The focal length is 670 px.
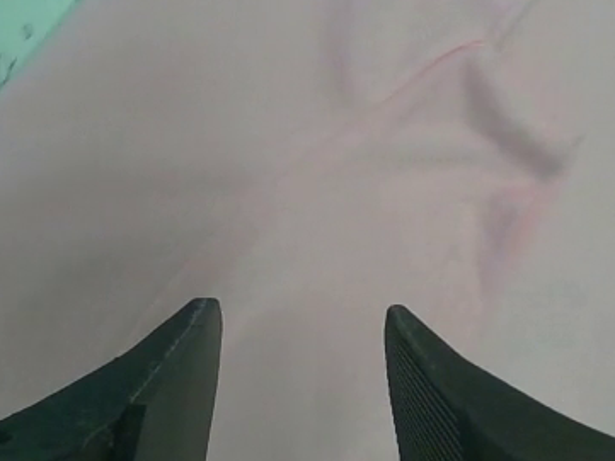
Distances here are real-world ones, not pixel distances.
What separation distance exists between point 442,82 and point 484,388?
0.474ft

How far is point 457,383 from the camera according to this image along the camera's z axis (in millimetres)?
96

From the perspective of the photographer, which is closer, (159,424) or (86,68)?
(159,424)

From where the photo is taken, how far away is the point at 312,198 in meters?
0.222

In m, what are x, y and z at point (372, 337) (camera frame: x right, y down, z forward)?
(0.023, 0.038, 0.238)

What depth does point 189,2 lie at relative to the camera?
0.660ft

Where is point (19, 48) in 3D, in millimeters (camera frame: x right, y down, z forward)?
(-85, -54, 197)

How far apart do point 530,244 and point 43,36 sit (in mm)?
175

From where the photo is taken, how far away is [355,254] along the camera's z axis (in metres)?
0.230

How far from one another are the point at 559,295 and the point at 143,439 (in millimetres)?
201

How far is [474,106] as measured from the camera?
8.78 inches

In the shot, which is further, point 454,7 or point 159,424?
point 454,7

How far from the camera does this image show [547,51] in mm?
222

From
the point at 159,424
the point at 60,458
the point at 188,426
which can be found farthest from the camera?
the point at 188,426

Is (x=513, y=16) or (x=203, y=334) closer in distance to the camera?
(x=203, y=334)

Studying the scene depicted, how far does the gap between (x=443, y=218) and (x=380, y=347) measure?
51mm

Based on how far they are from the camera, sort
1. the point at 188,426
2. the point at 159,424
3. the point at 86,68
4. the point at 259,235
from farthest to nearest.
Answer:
the point at 259,235 > the point at 86,68 > the point at 188,426 > the point at 159,424

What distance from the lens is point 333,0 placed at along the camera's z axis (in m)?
0.208

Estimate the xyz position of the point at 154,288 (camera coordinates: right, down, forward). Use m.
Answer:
(-0.051, 0.019, 0.221)

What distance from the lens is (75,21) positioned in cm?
19.8

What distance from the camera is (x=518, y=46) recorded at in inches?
8.68

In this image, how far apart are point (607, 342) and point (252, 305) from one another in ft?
0.449

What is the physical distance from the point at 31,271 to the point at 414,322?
0.138 m
